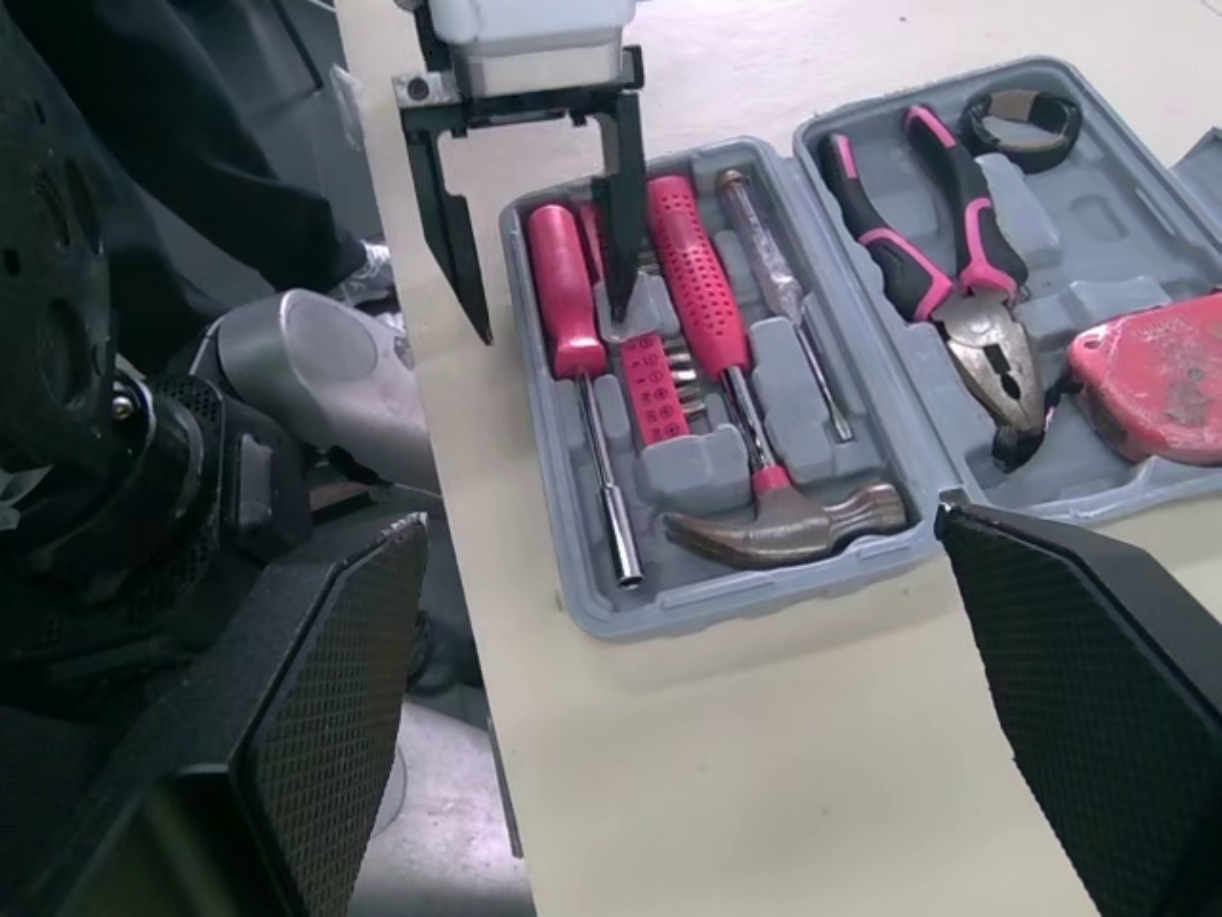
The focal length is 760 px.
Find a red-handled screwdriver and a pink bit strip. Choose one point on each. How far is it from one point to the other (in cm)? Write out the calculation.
Red-handled screwdriver: pixel (558, 277), depth ≈ 29.9 cm
Pink bit strip: pixel (640, 365), depth ≈ 27.9 cm
Difference across the image ≈ 4.9 cm
Depth difference = 29.9 − 27.9 = 2.0 cm
Straight-line distance = √(difference across the image² + depth difference²) = √(4.9² + 2.0²) = 5.3 cm
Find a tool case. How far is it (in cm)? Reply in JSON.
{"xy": [764, 583], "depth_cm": 22.9}
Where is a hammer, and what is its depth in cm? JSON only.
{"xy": [783, 526], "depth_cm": 24.1}
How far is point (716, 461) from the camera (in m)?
0.26
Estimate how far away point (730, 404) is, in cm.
27.0
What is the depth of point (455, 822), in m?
0.32
